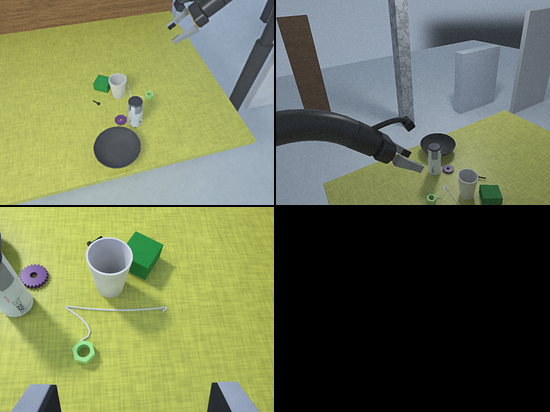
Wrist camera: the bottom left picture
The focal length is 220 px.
- the nut at (80, 345) depth (from camera): 362 mm
- fingertip-to-cup at (109, 262) distance: 331 mm
- TCP to the block at (143, 254) along tool axis: 347 mm
- the can at (12, 291) forward offset from the fingertips along the gripper's axis: 233 mm
- pre-approach fingertip alignment for the block at (143, 254): 19 mm right; 8 mm up
- the gear at (36, 280) camera range: 406 mm
